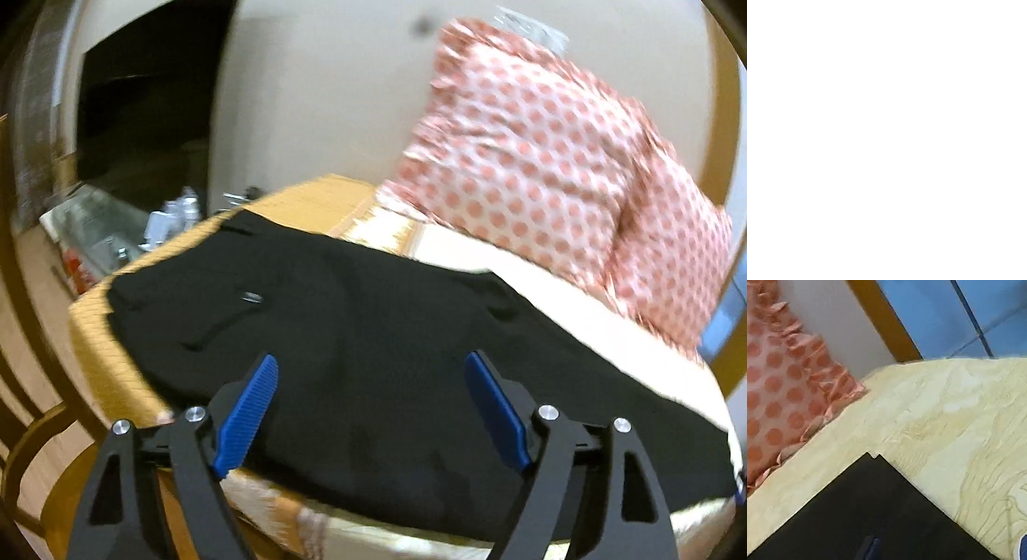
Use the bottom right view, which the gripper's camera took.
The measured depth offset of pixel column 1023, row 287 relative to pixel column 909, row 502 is one thousand one hundred thirty-three millimetres.
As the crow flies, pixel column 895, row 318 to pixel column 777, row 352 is three hundred fifty-one millimetres.
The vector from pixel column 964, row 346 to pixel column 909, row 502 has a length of one thousand one hundred thirty-eight millimetres.
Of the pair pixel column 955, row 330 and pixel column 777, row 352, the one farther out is pixel column 955, row 330.
